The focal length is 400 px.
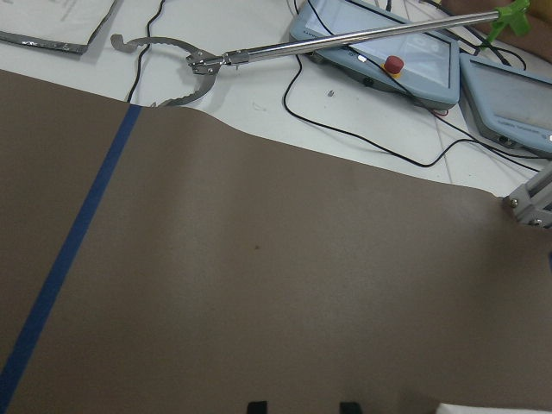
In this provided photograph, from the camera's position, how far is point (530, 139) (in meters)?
0.636

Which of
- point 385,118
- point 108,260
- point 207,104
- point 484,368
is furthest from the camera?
point 385,118

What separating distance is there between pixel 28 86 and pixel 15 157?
3.02 inches

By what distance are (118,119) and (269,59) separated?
358 mm

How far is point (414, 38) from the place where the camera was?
0.740 m

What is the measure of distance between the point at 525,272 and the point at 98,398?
0.348 meters

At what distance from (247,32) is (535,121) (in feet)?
1.676

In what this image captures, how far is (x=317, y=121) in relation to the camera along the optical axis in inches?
22.47

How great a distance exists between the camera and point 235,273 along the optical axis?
0.276 meters

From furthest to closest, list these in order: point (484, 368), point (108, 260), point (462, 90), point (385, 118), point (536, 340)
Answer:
point (462, 90) → point (385, 118) → point (536, 340) → point (484, 368) → point (108, 260)

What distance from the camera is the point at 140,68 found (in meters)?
0.530

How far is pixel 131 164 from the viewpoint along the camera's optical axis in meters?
0.306

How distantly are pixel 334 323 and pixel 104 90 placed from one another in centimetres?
39.9

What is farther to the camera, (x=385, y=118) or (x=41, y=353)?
(x=385, y=118)

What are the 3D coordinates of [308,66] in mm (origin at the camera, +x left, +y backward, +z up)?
(-51, -645, 229)

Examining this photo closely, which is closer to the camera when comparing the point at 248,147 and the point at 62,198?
the point at 62,198

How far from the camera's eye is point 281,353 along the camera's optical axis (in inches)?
9.95

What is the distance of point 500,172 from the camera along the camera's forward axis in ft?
2.024

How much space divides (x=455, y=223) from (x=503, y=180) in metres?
0.306

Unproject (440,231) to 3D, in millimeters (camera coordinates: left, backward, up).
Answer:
(-145, -354, -20)

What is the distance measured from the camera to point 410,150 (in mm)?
589

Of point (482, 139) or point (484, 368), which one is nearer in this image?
point (484, 368)

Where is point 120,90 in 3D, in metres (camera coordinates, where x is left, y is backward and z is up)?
(0.194, -0.500, 0.149)
